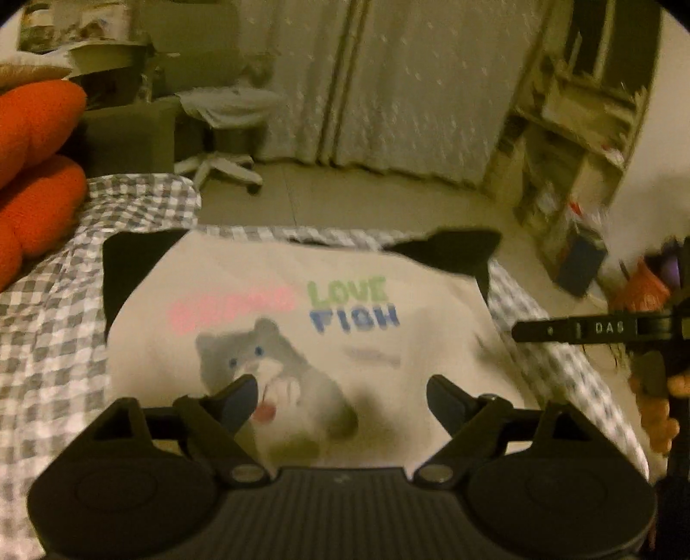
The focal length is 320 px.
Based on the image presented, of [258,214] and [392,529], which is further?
[258,214]

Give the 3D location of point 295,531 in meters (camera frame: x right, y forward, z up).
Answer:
(-0.007, 0.043, -0.038)

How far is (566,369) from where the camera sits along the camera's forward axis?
0.297 meters

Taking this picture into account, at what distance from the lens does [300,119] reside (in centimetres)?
151.9

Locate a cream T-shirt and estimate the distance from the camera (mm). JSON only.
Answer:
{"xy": [345, 284], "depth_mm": 291}

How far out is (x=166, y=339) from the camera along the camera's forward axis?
0.679ft

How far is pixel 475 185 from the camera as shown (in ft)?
6.709

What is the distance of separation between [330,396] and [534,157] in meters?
2.266

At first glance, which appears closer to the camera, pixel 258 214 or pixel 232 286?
pixel 232 286

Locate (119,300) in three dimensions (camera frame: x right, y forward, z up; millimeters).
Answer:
(-167, 202, 3)

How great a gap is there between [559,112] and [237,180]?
2130mm

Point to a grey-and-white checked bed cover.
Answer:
(47, 344)

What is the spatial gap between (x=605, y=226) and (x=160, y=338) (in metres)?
1.930

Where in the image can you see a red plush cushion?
(34, 172)

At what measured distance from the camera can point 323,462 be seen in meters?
0.182

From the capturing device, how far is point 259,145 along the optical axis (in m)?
1.550

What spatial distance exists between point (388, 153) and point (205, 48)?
3.844ft

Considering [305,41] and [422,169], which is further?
[422,169]

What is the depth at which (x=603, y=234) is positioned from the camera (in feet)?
4.184

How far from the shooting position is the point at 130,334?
0.640 ft
